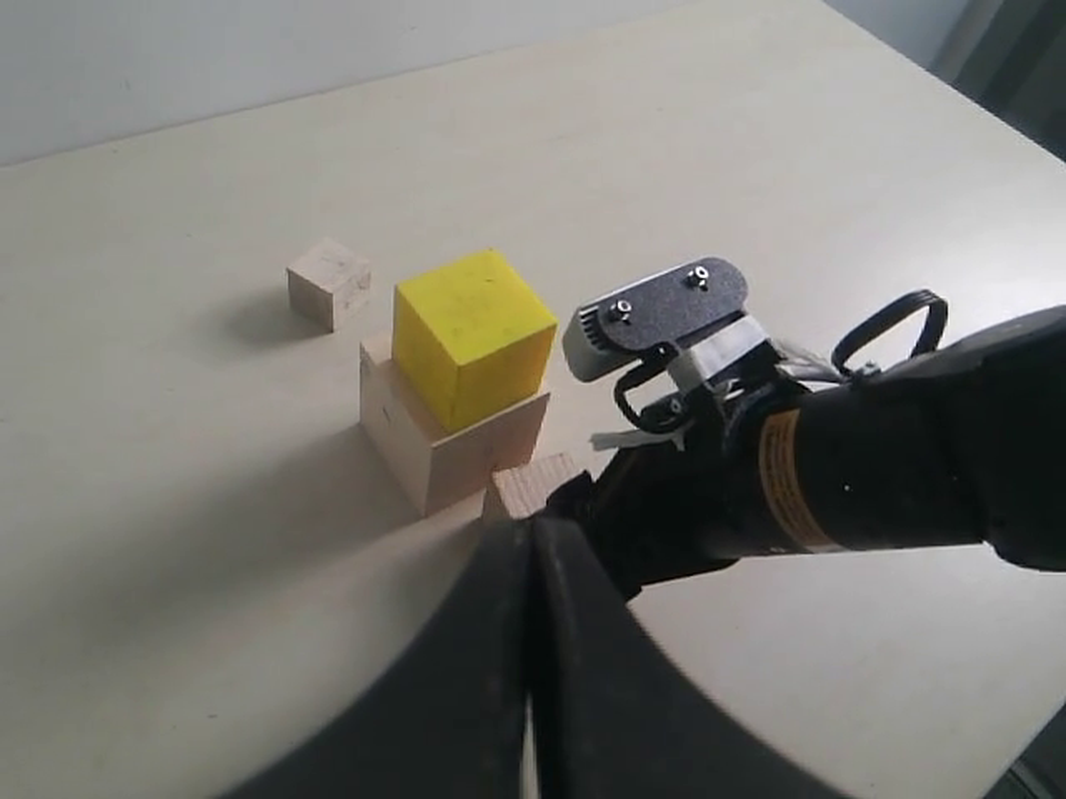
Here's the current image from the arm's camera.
Q1. In this image, is the yellow cube located at (472,328) narrower than 7 inches?
A1. yep

